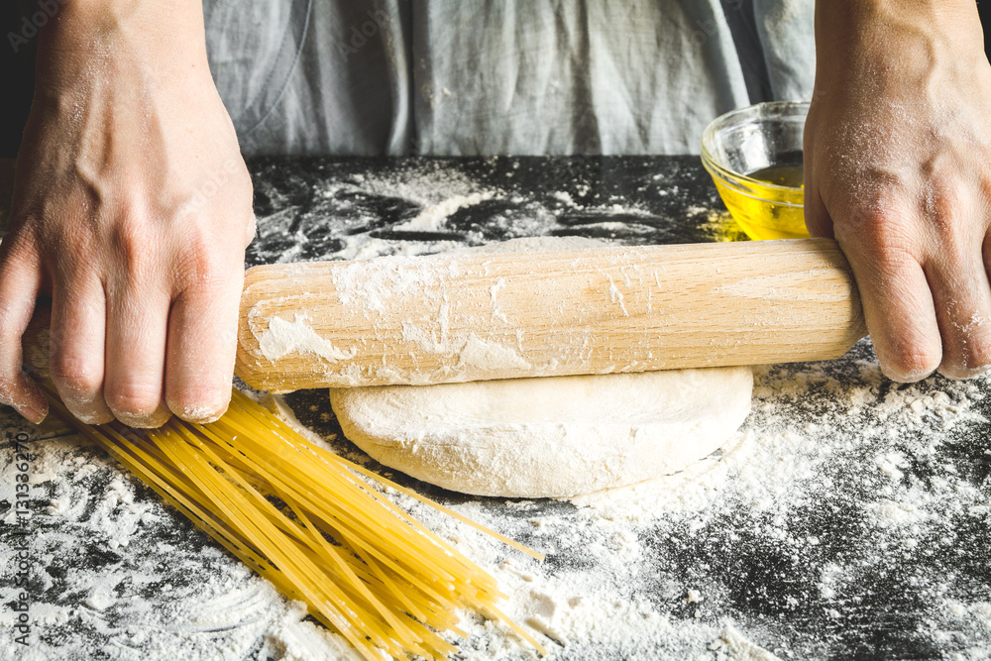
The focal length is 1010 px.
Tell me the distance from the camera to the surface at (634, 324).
390 mm.

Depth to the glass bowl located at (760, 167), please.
547 mm.

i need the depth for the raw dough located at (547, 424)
390 mm.

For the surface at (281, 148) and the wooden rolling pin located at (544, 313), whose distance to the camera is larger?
The surface at (281, 148).

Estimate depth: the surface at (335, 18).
576 mm.

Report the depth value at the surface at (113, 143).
378 mm.

